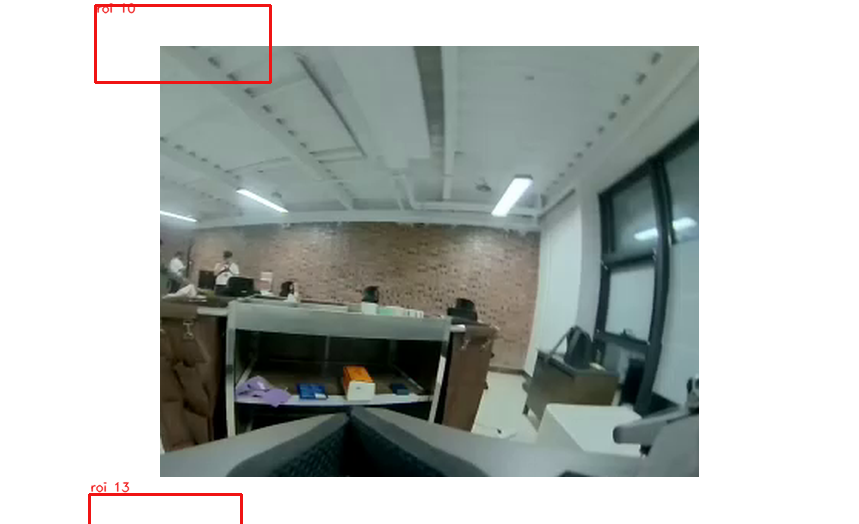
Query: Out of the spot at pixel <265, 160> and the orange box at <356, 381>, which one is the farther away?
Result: The spot at pixel <265, 160> is further away.
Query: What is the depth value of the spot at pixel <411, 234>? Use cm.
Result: The camera is 433 cm from the spot at pixel <411, 234>.
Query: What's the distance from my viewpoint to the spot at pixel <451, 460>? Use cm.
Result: The depth is 6 cm.
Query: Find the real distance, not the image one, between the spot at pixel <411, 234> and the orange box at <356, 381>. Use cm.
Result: ~377 cm
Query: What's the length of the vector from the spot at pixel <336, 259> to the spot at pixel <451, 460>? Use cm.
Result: Around 447 cm, point to point.
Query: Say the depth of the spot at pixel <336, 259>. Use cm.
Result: About 417 cm.
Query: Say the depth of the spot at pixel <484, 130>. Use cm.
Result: Roughly 248 cm from the viewpoint.
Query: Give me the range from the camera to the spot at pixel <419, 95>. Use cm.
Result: Depth: 162 cm.
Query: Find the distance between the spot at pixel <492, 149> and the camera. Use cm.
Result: Around 284 cm.
